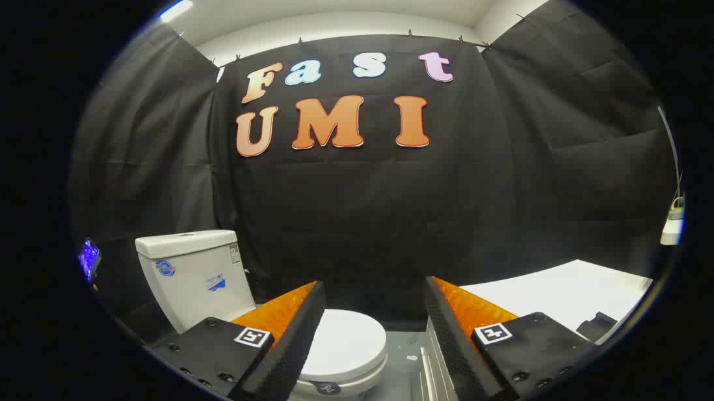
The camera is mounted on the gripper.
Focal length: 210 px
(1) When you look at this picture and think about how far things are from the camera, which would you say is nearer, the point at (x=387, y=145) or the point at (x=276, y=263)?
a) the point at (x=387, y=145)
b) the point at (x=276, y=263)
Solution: a
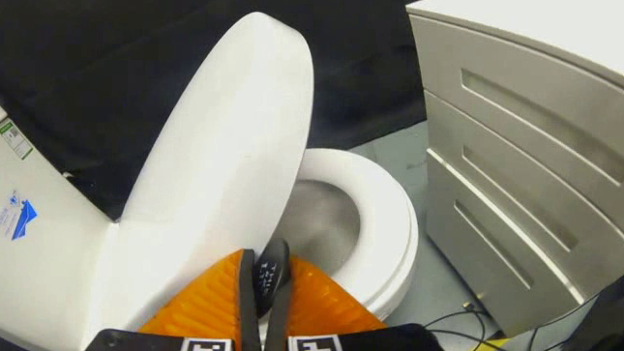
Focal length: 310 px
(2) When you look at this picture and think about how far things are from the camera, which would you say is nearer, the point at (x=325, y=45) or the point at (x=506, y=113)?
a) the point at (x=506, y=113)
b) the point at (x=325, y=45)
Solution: a
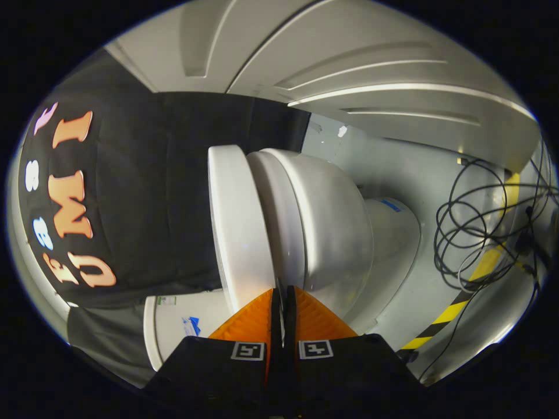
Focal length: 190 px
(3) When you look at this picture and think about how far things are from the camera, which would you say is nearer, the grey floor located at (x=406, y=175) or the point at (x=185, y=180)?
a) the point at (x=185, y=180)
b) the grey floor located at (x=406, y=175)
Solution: b
